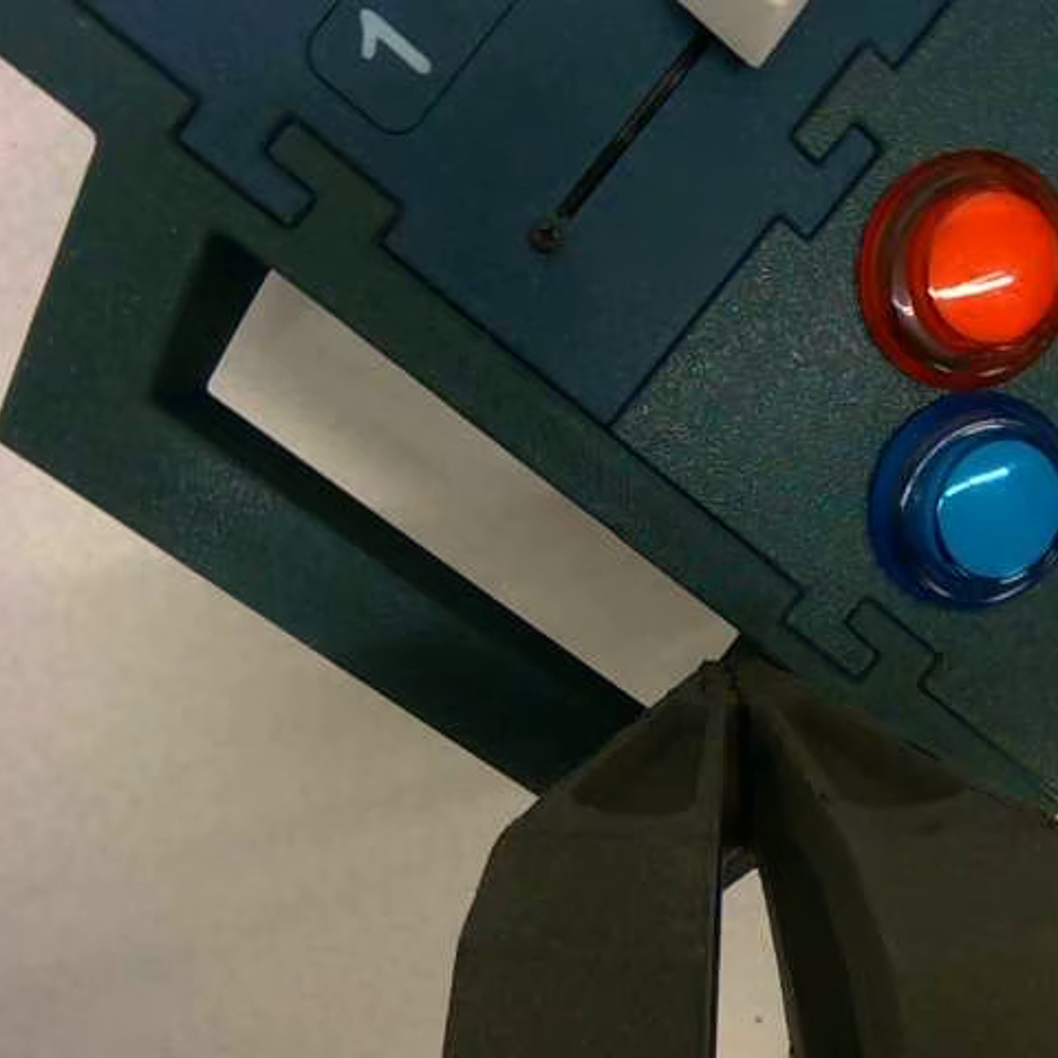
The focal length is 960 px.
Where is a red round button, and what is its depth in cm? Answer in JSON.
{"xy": [964, 258], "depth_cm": 13.0}
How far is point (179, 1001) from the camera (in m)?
0.23
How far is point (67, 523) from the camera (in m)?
0.20
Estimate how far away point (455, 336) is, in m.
0.13
